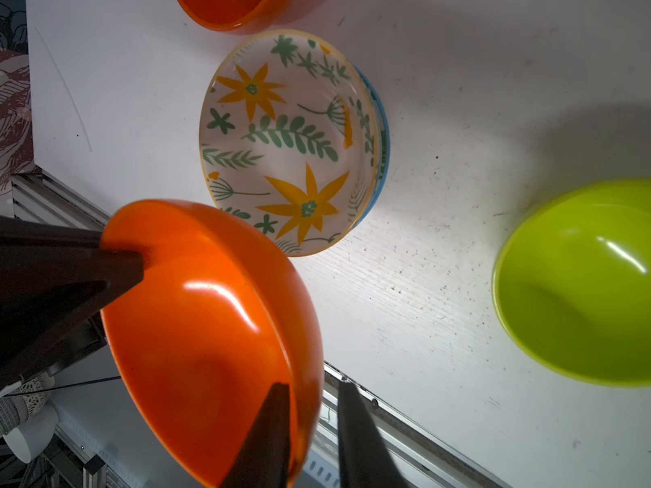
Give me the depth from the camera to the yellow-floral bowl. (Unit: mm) 202 mm.
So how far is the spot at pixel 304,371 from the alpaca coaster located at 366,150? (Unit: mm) Not found.
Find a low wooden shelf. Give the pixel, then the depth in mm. No low wooden shelf visible.
